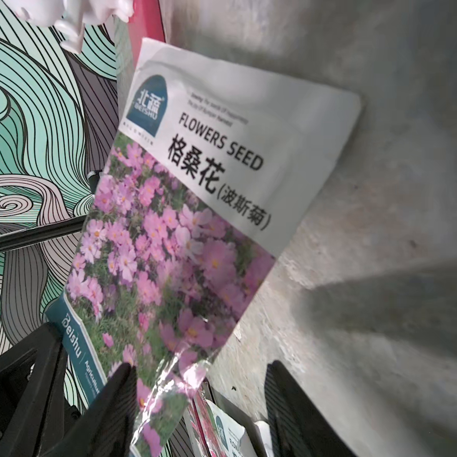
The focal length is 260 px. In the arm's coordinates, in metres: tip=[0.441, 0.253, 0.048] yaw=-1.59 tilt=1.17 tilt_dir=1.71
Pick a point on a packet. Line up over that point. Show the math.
Packet: at (232, 137)
Spot straight below the gripper: (211, 368)
Error right in the image ≈ -0.033 m, ignoring height (the point only appears right of the landing spot because of the viewpoint)
Error up in the image ≈ 0.068 m
Image right, in the arm's axes = (cos(yaw), sin(yaw)) = (cos(-1.59), sin(-1.59)) = (-0.019, -1.000)
Image up, in the arm's axes = (-sin(yaw), cos(yaw)) = (1.000, -0.019)
Move = error right × image right + error up × image up = -0.033 × (-0.019, -1.000) + 0.068 × (1.000, -0.019) = (0.069, 0.032) m
New position = tip + move = (0.441, 0.253) + (0.069, 0.032) = (0.510, 0.285) m
Length of the move = √(0.069² + 0.032²) = 0.076 m
Lined up to begin with (within 0.02 m)? 0.076 ≥ 0.02, so no
